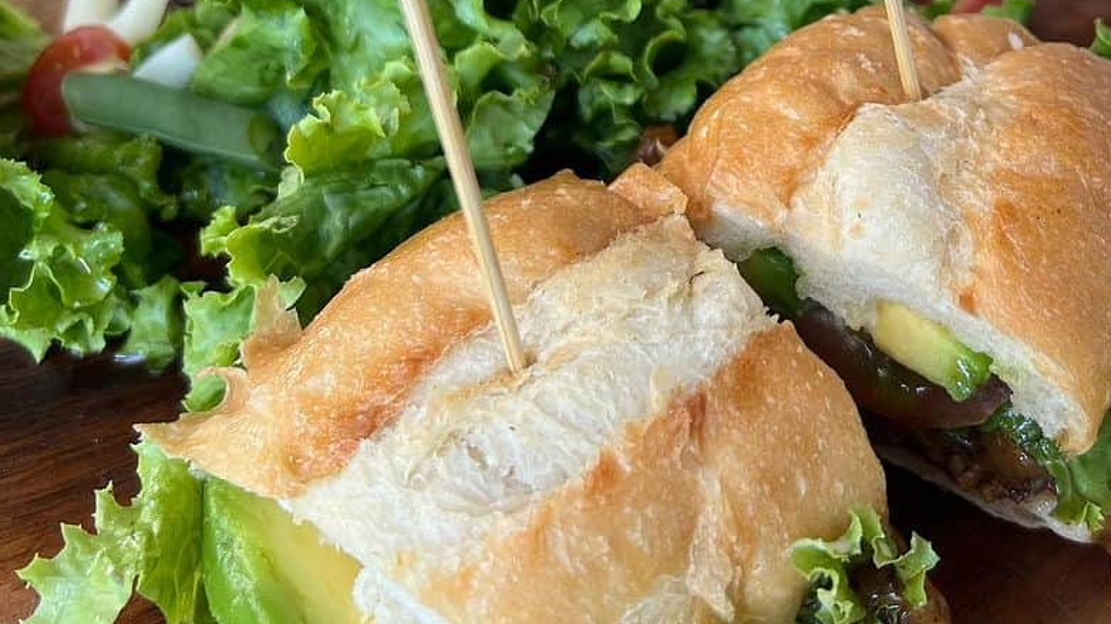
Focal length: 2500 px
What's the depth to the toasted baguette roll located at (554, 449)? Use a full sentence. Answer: In this image, the depth of the toasted baguette roll located at (554, 449) is roughly 13.5 in.
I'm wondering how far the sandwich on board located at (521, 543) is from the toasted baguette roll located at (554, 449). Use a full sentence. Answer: The straight-line distance between the toasted baguette roll located at (554, 449) and the sandwich on board located at (521, 543) is 0.6 in.
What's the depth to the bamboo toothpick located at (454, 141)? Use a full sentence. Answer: From where the picture was taken, the bamboo toothpick located at (454, 141) is about 13.3 in away.
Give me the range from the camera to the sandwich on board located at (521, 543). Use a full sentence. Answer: As far as I can tell, the sandwich on board located at (521, 543) is 13.2 in from the camera.
